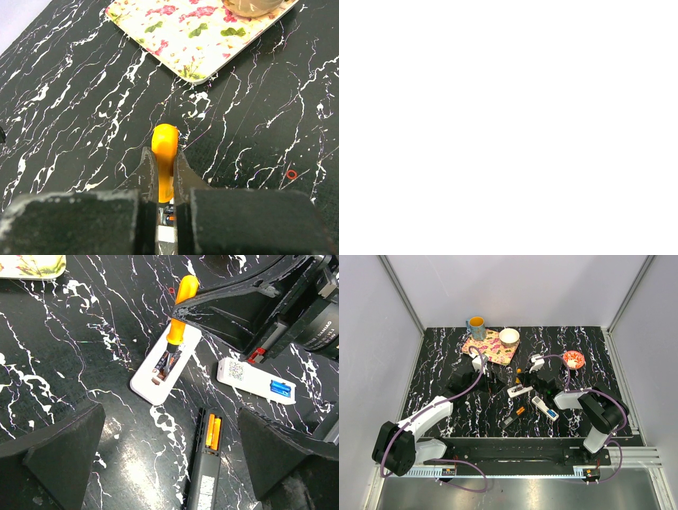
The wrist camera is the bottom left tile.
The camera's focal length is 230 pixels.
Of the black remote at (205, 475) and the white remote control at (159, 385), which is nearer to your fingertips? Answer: the white remote control
